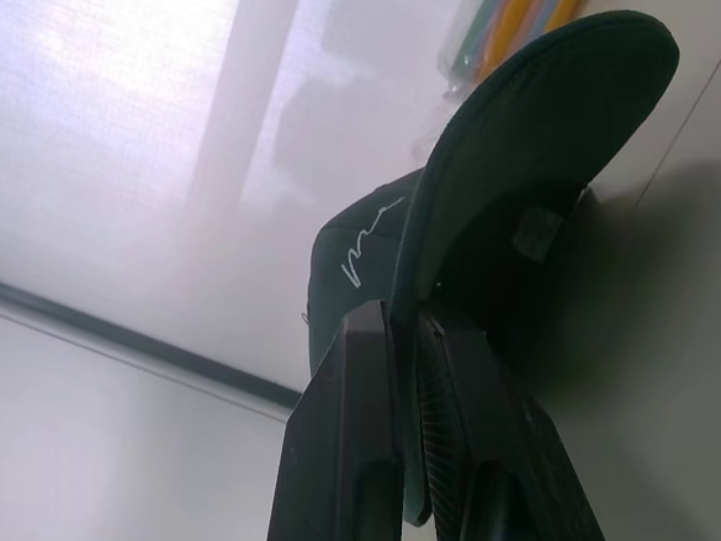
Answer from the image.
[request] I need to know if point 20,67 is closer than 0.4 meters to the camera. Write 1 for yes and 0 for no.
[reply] 0
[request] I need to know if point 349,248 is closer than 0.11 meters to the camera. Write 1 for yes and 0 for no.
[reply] 0
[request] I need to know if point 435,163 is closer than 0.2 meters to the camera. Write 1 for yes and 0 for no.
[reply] 1
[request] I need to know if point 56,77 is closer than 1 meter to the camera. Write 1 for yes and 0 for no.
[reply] 1
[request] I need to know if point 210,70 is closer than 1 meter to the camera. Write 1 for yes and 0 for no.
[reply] 1
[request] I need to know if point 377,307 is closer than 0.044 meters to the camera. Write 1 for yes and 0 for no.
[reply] 0
